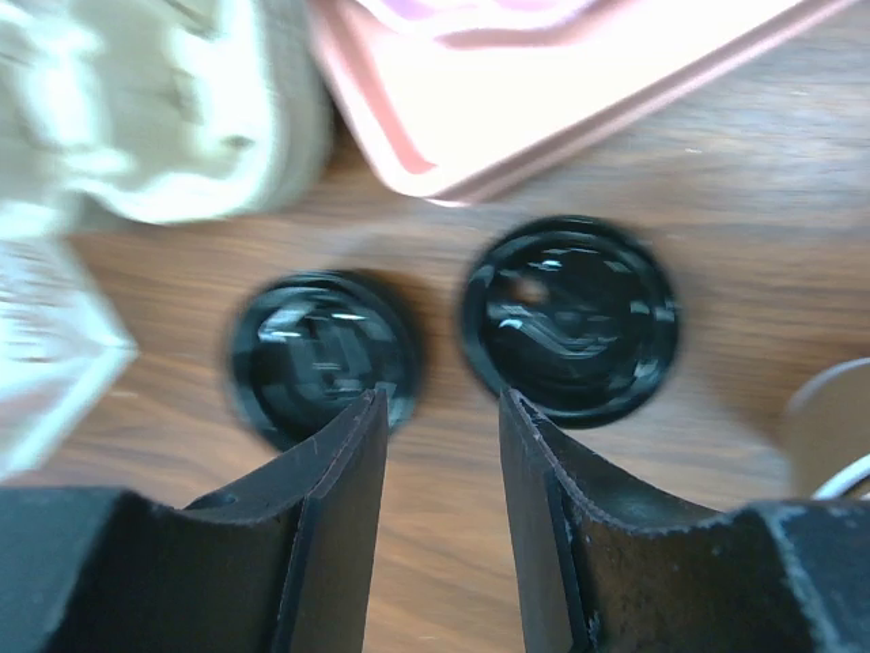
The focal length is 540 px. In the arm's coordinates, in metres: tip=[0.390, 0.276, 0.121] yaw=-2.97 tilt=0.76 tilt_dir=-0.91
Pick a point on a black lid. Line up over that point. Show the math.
Black lid: at (568, 320)
Spot straight below the gripper: (530, 332)
Offset right in the image ≈ 0.016 m
Offset up in the image ≈ 0.006 m
Image right, in the arm's axes = (cos(yaw), sin(yaw)) = (cos(-2.97), sin(-2.97)) = (-0.985, -0.171)
Image up, in the arm's axes = (-sin(yaw), cos(yaw)) = (0.171, -0.985)
Move = offset right × image right + offset up × image up = 0.016 × (-0.985, -0.171) + 0.006 × (0.171, -0.985) = (-0.015, -0.009) m
New position = tip + move = (0.390, 0.276) + (-0.015, -0.009) = (0.375, 0.267) m
Length of the move = √((-0.015)² + (-0.009)²) = 0.017 m
Already lined up (within 0.02 m)? 0.017 < 0.02, so yes
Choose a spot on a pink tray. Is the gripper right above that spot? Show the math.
Pink tray: at (457, 116)
Spot straight below the gripper: (530, 332)
Offset right in the image ≈ -0.029 m
Offset up in the image ≈ 0.088 m
Image right, in the arm's axes = (cos(yaw), sin(yaw)) = (cos(-2.97), sin(-2.97)) = (-0.985, -0.171)
Image up, in the arm's axes = (-sin(yaw), cos(yaw)) = (0.171, -0.985)
Move = offset right × image right + offset up × image up = -0.029 × (-0.985, -0.171) + 0.088 × (0.171, -0.985) = (0.044, -0.082) m
New position = tip + move = (0.390, 0.276) + (0.044, -0.082) = (0.434, 0.194) m
Length of the move = √(0.044² + (-0.082)²) = 0.093 m
Lined up (within 0.02 m)? 0.093 ≥ 0.02, so no
